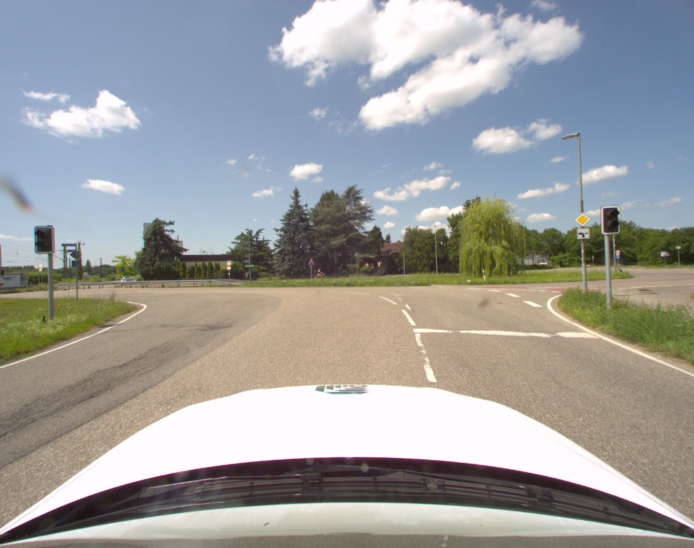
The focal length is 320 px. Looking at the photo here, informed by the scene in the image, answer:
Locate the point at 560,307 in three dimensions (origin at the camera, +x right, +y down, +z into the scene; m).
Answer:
(6.63, 1.03, 10.16)

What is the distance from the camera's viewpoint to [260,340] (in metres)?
6.62

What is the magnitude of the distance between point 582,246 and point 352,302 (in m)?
85.1

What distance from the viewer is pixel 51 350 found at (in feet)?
21.1

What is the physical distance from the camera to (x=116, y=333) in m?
8.07

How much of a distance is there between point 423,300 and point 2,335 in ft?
42.1

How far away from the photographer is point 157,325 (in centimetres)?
889

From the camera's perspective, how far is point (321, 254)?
54576 millimetres

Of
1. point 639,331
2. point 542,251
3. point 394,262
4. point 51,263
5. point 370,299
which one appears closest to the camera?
point 639,331

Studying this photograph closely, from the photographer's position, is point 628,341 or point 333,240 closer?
point 628,341

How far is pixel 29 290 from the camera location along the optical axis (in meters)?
37.2

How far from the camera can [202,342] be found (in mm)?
6809

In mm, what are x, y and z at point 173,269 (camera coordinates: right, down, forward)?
(-25072, -704, 44897)

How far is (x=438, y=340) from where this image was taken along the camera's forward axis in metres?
6.44

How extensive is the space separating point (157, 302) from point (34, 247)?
7.80m

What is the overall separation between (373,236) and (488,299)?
5515cm

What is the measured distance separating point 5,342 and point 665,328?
12893 mm

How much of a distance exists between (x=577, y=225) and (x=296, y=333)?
41.1 ft

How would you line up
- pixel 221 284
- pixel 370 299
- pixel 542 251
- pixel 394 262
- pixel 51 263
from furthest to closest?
pixel 542 251
pixel 394 262
pixel 221 284
pixel 370 299
pixel 51 263

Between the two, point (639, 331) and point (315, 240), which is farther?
point (315, 240)

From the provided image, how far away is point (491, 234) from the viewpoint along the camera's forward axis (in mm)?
35906

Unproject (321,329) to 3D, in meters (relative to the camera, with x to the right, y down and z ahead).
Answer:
(-0.61, 1.29, 7.49)

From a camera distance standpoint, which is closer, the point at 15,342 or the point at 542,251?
the point at 15,342
